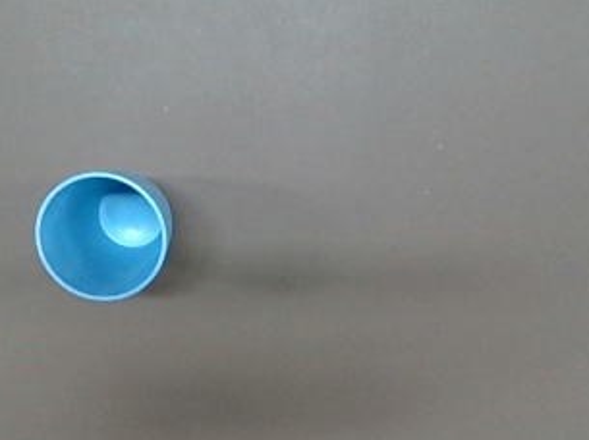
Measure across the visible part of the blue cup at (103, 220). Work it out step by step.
Physical span ≈ 8.8 cm
Edge pixels: (103, 172), (103, 300)
Span in pixels = 300 − 172 = 128 px
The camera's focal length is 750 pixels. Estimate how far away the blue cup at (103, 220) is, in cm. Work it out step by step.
Depth = focal length × physical span / span in pixels = 750 × 8.8 / 128 = 51.6 cm
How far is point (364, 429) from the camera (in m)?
0.601
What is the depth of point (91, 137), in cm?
53.0
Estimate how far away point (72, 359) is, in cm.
58.3
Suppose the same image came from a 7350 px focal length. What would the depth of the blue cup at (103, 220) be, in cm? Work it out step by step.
Depth = focal length × physical span / span in pixels = 7350 × 8.8 / 128 = 505.3 cm
